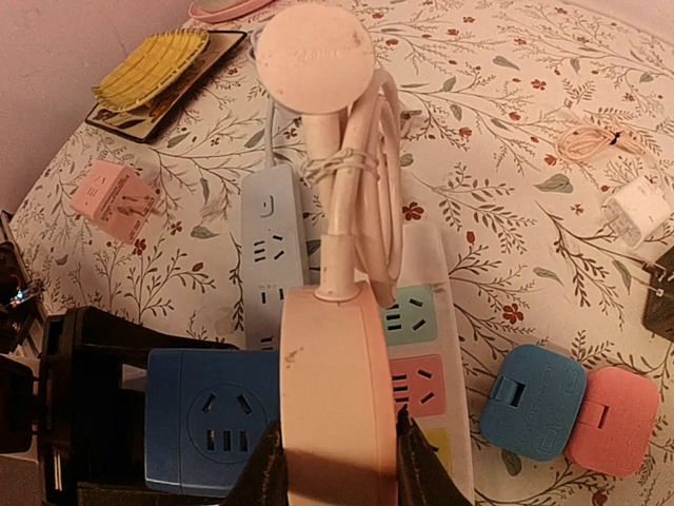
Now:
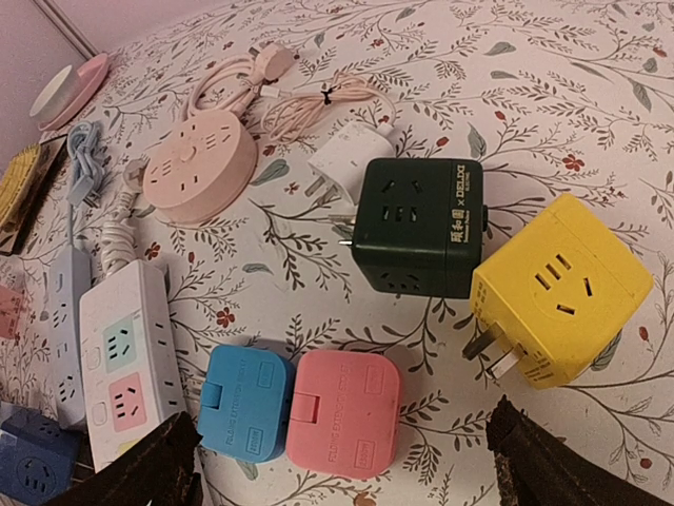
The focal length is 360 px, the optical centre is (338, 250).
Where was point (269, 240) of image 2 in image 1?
[559, 252]
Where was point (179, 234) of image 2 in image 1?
[452, 206]
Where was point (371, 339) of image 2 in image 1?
[632, 366]
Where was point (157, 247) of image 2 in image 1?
[419, 209]
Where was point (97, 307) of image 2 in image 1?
hidden
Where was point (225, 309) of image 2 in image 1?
[514, 305]
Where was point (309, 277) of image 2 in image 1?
[593, 299]
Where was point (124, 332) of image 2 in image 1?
[417, 303]
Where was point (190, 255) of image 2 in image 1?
[468, 235]
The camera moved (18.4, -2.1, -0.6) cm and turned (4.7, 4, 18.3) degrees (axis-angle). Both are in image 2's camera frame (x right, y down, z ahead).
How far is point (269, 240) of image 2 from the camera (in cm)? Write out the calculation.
In image 1: (559, 252)
Lens distortion: too large to triangulate
Depth ≈ 24.1 cm
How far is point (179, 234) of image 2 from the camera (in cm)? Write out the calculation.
In image 1: (452, 206)
Lens distortion: too large to triangulate
Depth ≈ 27.2 cm
